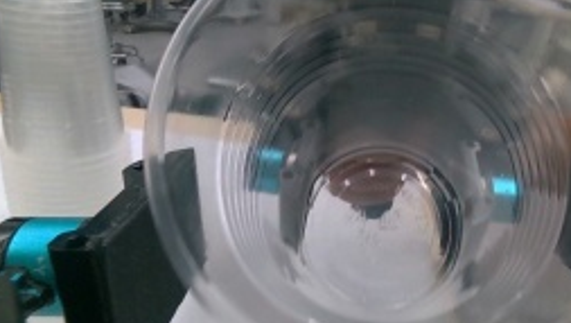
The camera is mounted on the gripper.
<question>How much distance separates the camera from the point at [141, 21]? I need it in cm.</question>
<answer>384.6 centimeters</answer>
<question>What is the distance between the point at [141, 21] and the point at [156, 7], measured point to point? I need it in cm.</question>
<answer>25.5 centimeters</answer>
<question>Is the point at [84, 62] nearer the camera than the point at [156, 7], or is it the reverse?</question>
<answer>The point at [84, 62]</answer>
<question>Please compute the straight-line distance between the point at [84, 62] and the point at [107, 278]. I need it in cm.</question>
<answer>22.6 centimeters</answer>
